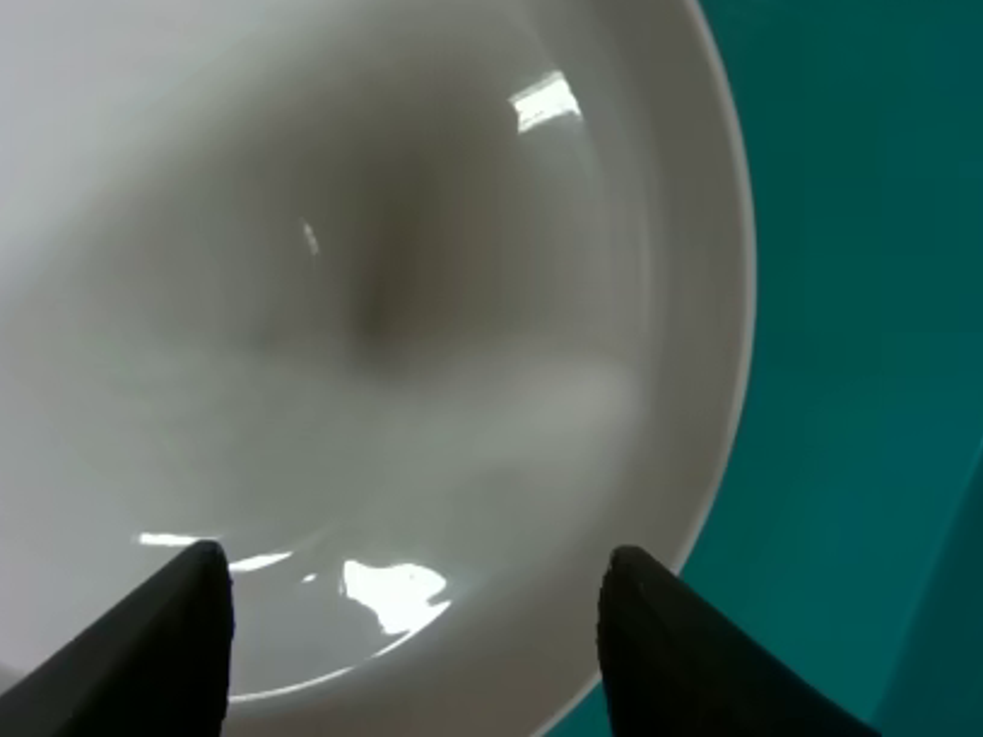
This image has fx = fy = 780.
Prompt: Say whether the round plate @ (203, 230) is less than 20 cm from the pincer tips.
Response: yes

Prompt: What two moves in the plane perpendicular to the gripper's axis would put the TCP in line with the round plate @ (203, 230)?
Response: 3.5 cm to the left, then 2.8 cm up

